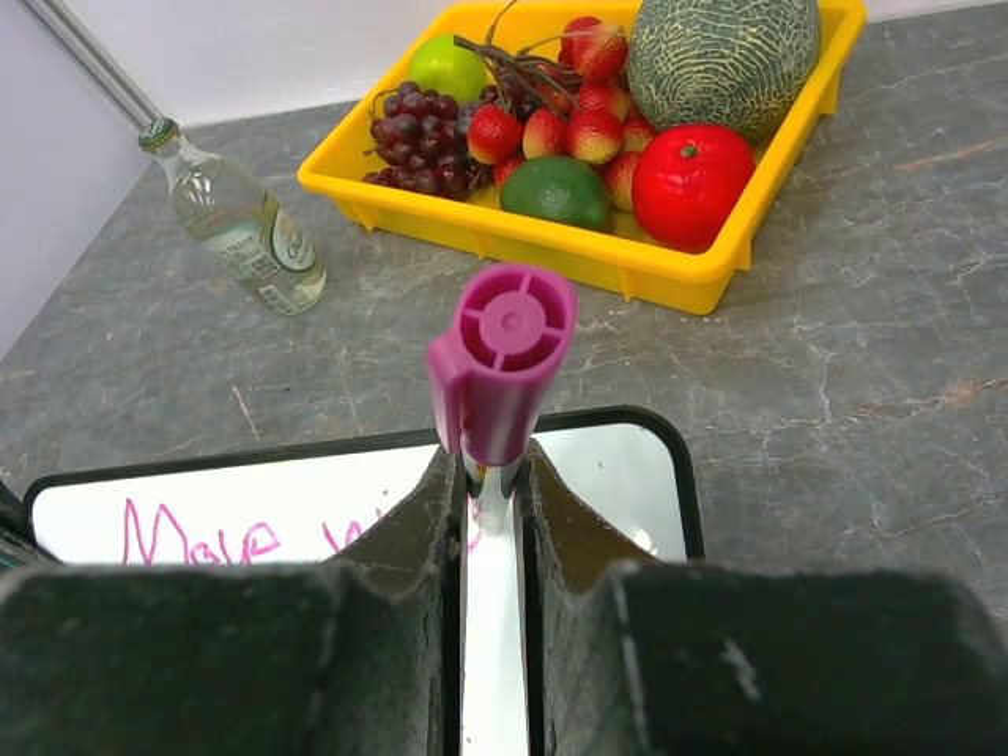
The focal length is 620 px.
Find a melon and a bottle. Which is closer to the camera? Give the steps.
Melon: at (730, 63), depth ≈ 36.1 cm
Bottle: at (226, 208), depth ≈ 43.4 cm
Depths: 36.1 < 43.4
Closer to the camera: melon
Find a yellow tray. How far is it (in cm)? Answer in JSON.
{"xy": [624, 263], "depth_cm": 35.5}
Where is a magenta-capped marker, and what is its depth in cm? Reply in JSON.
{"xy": [495, 363], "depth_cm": 6.6}
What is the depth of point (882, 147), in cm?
40.6
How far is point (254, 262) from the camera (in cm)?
45.7
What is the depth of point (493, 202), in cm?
49.7
